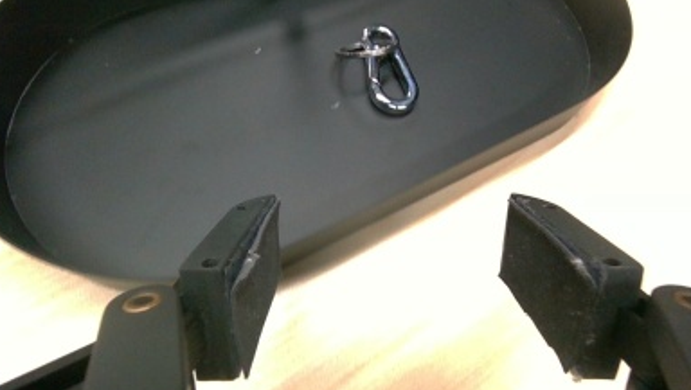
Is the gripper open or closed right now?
It's open.
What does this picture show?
It shows a robot-style gripper near a black tray that holds a small metal clip with a ring on it.
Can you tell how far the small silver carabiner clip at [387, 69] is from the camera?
0.196 meters
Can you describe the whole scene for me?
A black tray with rounded ends sits on a pale, wood-like surface, and a small shiny metal clip with a ring attached lies inside it. Two dark gripper fingers reach in from the bottom of the view, with nothing held between them.
